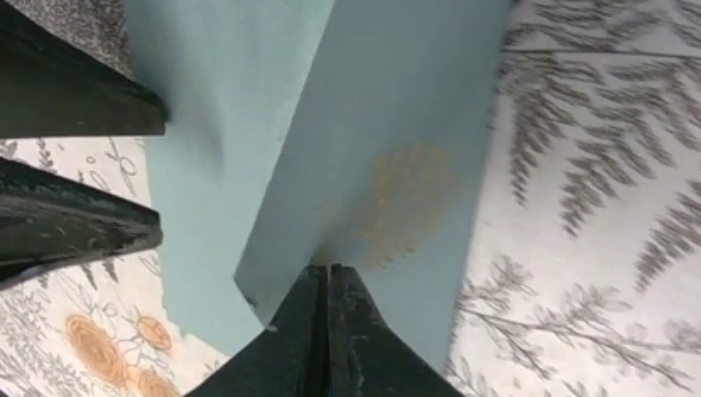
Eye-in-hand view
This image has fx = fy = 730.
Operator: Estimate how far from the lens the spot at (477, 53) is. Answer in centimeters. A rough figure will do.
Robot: 15 cm
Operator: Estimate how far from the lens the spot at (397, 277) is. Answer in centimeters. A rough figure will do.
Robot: 19 cm
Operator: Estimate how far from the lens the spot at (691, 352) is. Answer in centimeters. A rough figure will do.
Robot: 16 cm
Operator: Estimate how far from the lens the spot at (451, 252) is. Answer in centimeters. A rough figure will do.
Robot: 18 cm
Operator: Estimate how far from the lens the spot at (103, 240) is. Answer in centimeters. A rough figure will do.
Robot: 18 cm
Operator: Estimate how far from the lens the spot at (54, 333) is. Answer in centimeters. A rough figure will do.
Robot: 35 cm
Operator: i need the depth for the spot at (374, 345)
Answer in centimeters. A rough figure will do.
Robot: 10 cm
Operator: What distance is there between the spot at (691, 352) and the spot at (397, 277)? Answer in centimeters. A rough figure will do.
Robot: 7 cm
